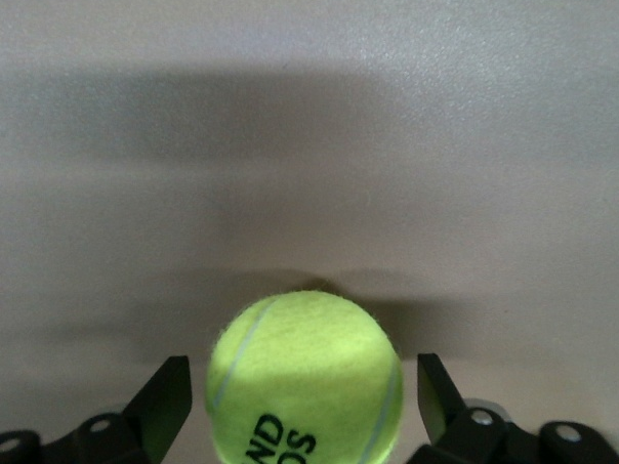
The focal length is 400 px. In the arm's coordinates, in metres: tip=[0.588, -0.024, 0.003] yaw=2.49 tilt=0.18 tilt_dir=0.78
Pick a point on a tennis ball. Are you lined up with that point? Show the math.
Tennis ball: at (304, 377)
Going straight down, the gripper lands at: (305, 355)
Offset right in the image ≈ 0.004 m
Offset up in the image ≈ 0.027 m (measured in the arm's xy plane; from this camera angle, the point appears below the landing spot)
Image right, in the arm's axes = (cos(yaw), sin(yaw)) = (cos(2.49), sin(2.49)) = (-0.795, 0.606)
Image up, in the arm's axes = (-sin(yaw), cos(yaw)) = (-0.606, -0.795)
Move = offset right × image right + offset up × image up = 0.004 × (-0.795, 0.606) + 0.027 × (-0.606, -0.795) = (-0.020, -0.019) m
Target = tip + move = (0.588, -0.024) + (-0.020, -0.019) = (0.568, -0.043) m
Distance to move = √((-0.020)² + (-0.019)²) = 0.028 m
Lined up (within 0.02 m)? 0.028 ≥ 0.02, so no
